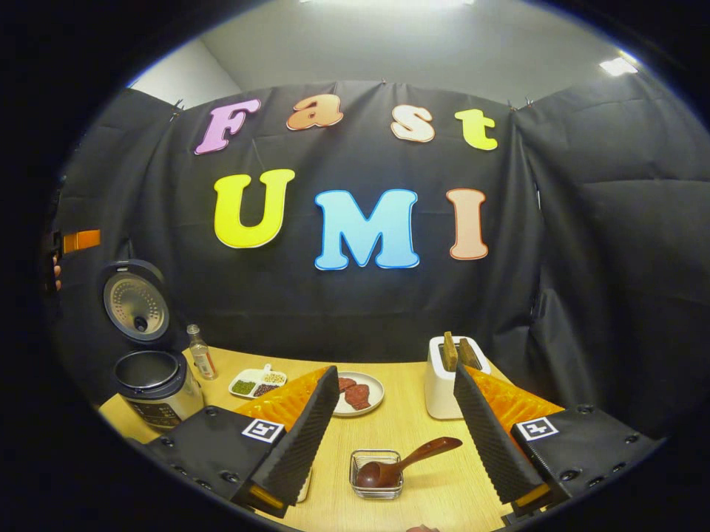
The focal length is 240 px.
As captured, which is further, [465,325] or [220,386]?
[465,325]

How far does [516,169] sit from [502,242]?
0.396 metres

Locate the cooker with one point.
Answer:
(152, 379)

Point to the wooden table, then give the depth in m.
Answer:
(408, 433), 0.374 m

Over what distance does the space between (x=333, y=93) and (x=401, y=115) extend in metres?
0.326

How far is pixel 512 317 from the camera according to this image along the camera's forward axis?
2.512ft

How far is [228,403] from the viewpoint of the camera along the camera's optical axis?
45.9 cm

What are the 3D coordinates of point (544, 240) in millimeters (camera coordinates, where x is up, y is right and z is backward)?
(125, 762, -745)

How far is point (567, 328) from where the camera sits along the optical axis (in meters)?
0.584

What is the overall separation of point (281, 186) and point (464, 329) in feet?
2.939

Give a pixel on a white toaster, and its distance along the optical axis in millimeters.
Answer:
(444, 379), 379 millimeters

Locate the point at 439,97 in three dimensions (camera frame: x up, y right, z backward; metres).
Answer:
(0.912, 0.346, -0.804)

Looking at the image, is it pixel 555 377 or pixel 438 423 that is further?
pixel 555 377

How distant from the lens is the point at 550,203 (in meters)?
0.694

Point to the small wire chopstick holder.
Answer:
(377,474)

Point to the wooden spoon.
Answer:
(406, 462)

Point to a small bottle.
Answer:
(200,354)

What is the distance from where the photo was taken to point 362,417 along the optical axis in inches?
17.62

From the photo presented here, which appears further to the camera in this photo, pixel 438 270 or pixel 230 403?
pixel 438 270

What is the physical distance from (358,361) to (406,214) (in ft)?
2.016

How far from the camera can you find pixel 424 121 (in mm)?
808

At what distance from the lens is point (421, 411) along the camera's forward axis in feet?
1.457

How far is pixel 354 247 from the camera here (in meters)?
0.793
